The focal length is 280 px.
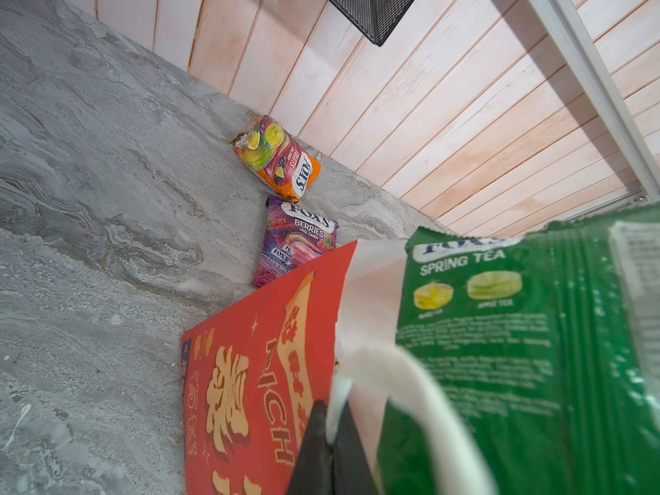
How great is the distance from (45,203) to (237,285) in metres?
0.210

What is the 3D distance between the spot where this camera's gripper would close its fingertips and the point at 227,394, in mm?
117

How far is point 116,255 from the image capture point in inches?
12.05

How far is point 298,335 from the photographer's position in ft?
0.397

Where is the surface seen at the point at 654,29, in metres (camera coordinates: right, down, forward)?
(0.465, -0.292, 0.406)

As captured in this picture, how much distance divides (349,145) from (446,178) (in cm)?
24.2

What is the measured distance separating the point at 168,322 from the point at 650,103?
822 mm

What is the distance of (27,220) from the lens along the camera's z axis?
275 millimetres

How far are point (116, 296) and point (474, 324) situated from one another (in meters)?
0.342

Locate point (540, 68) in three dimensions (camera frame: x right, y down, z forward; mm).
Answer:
(338, -267, 451)

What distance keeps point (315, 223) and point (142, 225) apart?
9.15 inches

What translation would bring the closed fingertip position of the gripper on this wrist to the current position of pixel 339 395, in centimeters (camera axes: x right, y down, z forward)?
(0.4, -0.7, -0.1)

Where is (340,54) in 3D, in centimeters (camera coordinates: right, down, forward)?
(1.6, -28.0, 43.9)

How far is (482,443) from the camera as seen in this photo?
0.067 meters

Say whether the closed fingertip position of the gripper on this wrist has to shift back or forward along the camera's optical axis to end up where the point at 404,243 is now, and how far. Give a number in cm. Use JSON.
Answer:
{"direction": "forward", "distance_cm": 1.9}

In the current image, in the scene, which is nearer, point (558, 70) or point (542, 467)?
point (542, 467)

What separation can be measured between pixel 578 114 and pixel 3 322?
83.6 cm

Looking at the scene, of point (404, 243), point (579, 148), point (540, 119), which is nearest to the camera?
point (404, 243)

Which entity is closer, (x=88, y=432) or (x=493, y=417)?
(x=493, y=417)

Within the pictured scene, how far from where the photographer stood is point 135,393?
0.270 metres

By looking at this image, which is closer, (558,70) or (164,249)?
(164,249)

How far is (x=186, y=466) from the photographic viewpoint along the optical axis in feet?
0.851

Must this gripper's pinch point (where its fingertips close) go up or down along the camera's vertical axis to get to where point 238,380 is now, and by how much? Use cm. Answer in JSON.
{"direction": "down", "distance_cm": 2.3}

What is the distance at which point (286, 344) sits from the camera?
0.128 meters

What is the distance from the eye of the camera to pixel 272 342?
14.1 centimetres

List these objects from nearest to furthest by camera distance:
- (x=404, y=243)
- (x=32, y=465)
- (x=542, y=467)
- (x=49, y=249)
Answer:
(x=542, y=467), (x=404, y=243), (x=32, y=465), (x=49, y=249)

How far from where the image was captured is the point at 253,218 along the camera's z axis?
42.7 centimetres
